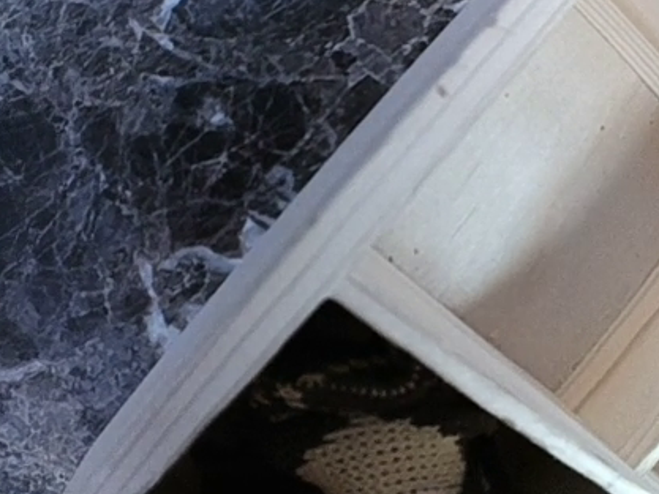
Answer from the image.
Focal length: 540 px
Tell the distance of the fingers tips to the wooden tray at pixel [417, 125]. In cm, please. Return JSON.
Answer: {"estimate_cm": 6.5}
